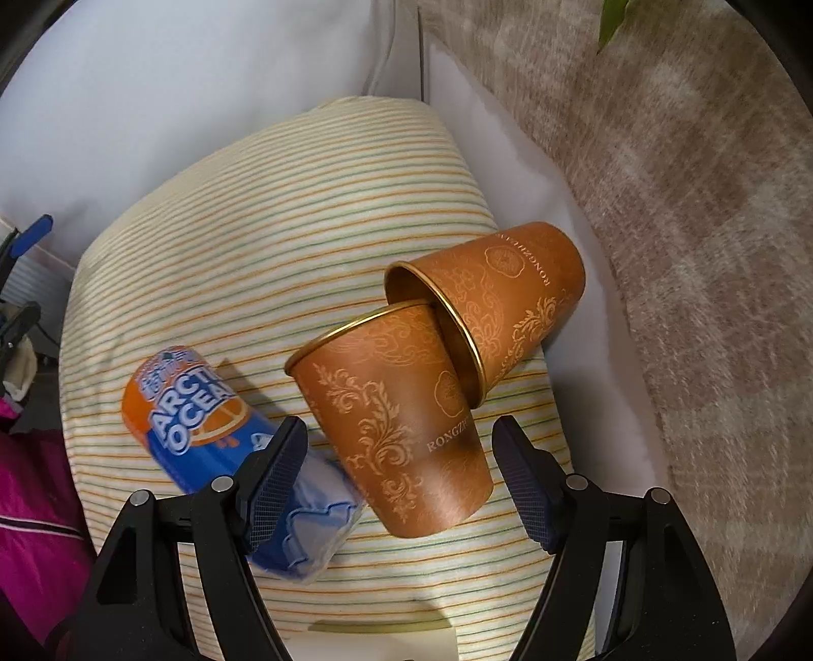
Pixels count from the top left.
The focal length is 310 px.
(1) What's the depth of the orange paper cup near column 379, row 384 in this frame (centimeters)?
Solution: Roughly 10.2 centimeters.
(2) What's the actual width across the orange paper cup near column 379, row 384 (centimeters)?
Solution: I'd say 5.1 centimeters.
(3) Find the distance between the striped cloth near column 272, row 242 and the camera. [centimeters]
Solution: It's about 19.5 centimeters away.
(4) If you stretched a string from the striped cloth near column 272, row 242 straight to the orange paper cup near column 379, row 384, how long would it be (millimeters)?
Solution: My estimate is 148 millimeters.
